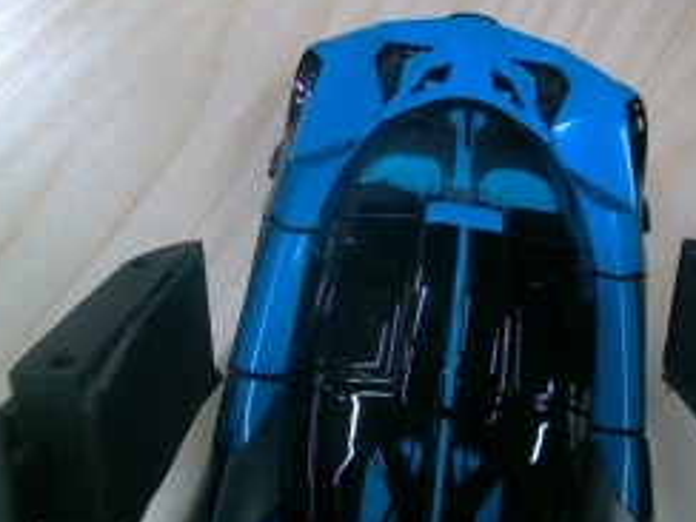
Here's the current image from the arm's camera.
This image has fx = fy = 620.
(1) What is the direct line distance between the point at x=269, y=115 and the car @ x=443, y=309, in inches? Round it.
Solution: Just about 3 in.
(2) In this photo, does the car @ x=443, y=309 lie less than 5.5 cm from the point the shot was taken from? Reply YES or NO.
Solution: NO
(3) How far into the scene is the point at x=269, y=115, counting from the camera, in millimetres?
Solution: Looks like 141 mm.
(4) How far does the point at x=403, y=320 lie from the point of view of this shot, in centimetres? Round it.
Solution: Approximately 8 cm.
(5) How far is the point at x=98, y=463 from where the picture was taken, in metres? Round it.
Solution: Around 0.06 m.
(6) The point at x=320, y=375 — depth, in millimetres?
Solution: About 77 mm from the camera.
